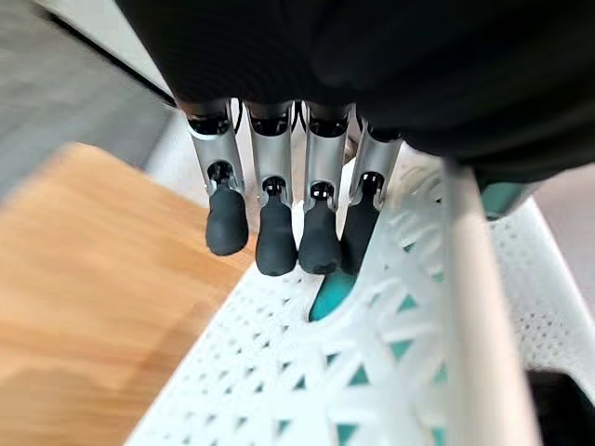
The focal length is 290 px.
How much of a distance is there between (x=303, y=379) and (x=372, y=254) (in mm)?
45

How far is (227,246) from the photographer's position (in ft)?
0.343

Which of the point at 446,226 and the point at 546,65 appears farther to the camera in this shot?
the point at 446,226

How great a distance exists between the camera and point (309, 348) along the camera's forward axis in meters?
0.093

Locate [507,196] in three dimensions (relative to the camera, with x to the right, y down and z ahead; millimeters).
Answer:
(50, -11, 71)

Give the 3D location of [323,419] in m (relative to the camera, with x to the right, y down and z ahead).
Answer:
(0.005, 0.044, 0.071)

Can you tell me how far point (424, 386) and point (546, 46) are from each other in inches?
2.22

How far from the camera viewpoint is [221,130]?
0.355 ft

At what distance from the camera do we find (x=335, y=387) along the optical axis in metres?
0.073

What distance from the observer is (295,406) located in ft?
0.265

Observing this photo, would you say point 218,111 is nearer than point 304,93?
No

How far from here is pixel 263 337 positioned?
13.1 cm

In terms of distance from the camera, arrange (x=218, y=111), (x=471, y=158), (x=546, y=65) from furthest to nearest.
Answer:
(x=218, y=111) → (x=471, y=158) → (x=546, y=65)

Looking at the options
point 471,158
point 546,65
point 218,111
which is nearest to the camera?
point 546,65

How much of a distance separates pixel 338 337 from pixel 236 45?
7.4 centimetres

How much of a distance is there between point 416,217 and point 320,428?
6.3 centimetres

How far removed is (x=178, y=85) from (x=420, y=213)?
2.88 inches

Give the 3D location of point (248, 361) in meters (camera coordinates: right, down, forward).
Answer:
(-0.023, 0.051, 0.121)

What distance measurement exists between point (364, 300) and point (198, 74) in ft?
0.229

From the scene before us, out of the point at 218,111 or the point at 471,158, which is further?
the point at 218,111

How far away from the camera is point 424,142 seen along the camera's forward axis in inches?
2.44

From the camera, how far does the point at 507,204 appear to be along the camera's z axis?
0.235ft

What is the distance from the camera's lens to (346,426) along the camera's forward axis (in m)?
0.064
